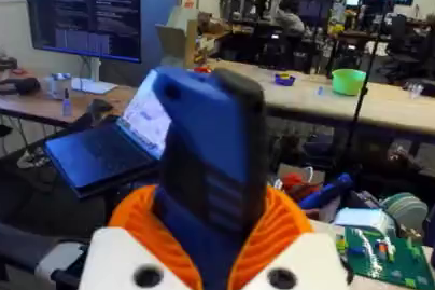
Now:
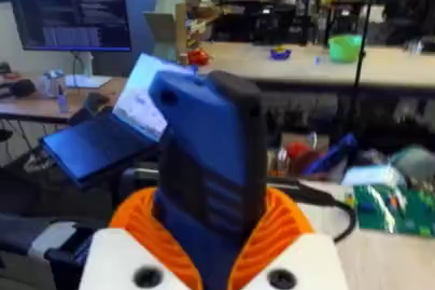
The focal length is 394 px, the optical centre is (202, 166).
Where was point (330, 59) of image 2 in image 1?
[332, 91]
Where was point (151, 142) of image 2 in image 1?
[153, 159]
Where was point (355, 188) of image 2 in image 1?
[347, 229]
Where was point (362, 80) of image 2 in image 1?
[361, 115]
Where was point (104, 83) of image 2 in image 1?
[110, 90]
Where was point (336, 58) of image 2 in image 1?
[338, 91]
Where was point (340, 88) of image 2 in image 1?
[339, 121]
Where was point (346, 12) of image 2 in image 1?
[352, 46]
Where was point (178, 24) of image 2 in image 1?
[188, 40]
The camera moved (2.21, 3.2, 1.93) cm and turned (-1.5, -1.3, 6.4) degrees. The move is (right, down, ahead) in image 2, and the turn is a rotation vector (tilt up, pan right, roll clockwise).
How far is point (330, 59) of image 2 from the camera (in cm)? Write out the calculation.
In image 1: (332, 91)
Lens distortion: small
Without the rotation = (332, 91) rotated by (1.5, 1.3, -6.4) degrees = (333, 65)
Parallax in y = 65 − 59 = 6 px, too small to triangulate
Depth by eye ≈ 237.9 cm
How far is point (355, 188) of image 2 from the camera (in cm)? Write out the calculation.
In image 1: (347, 229)
Lens distortion: small
Without the rotation = (347, 229) rotated by (1.5, 1.3, -6.4) degrees = (362, 202)
Parallax in y = 202 − 188 = 14 px
Pixels from centre = 202 − 166 = 36 px
Depth = (focal length × move down − pixels from centre × move ahead) / parallax = (394 × 3.2 − 36 × 1.93) / 14 = (1260.8 − 69.48) / 14 = 1191.32 / 14 = 85.1 cm
